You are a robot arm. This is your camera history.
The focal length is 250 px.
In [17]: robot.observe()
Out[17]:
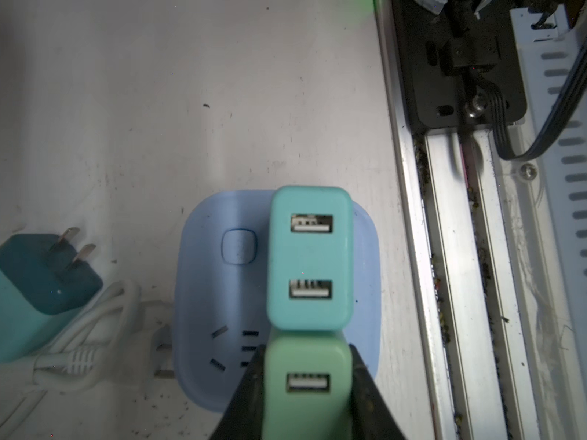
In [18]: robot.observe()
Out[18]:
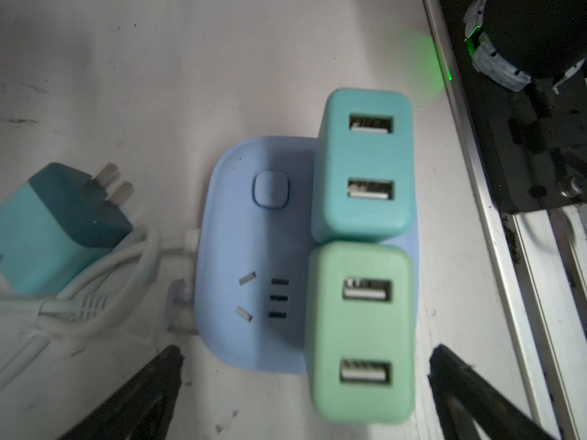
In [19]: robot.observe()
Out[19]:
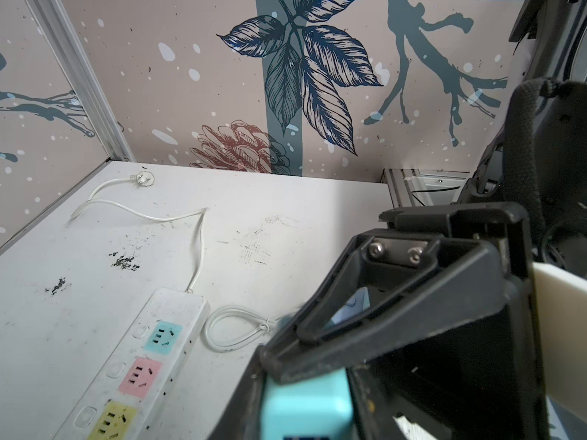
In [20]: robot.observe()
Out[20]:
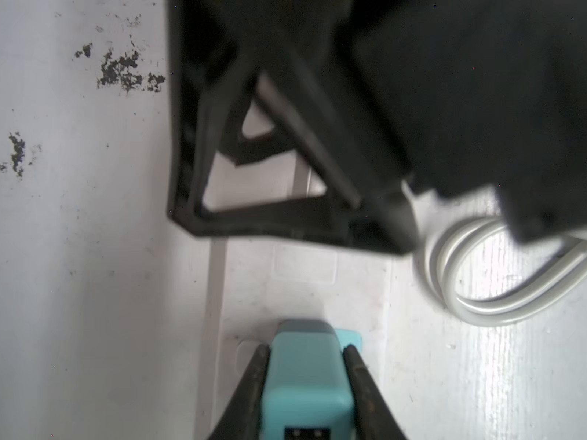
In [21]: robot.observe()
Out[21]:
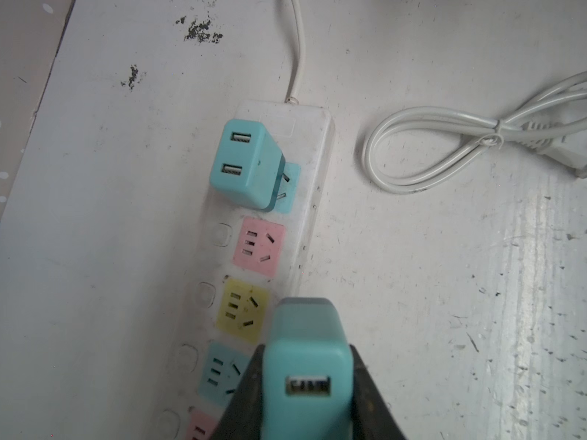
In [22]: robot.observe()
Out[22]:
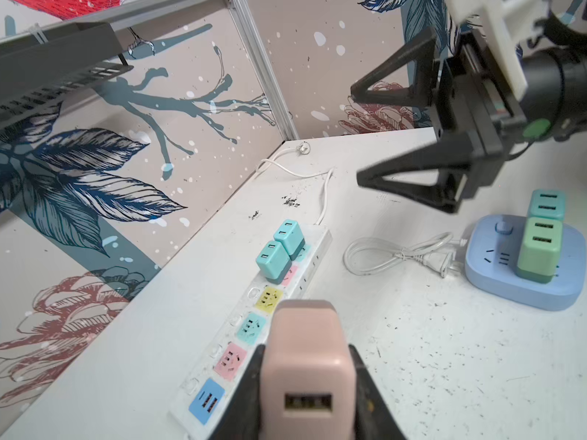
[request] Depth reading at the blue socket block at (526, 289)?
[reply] 9.3in
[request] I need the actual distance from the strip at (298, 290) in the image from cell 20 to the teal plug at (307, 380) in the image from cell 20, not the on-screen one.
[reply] 1.8in
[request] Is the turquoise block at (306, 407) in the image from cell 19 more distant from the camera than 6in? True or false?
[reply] False
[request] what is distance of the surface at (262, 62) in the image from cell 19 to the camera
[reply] 19.7in
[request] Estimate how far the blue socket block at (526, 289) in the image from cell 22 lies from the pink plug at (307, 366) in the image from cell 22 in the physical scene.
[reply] 11.3in
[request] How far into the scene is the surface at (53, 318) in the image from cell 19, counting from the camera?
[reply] 14.6in
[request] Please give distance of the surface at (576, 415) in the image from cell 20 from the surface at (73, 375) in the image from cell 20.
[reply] 11.2in
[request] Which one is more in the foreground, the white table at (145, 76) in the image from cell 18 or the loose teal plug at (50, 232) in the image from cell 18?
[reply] The loose teal plug
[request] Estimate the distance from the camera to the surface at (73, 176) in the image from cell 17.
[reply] 5.7in
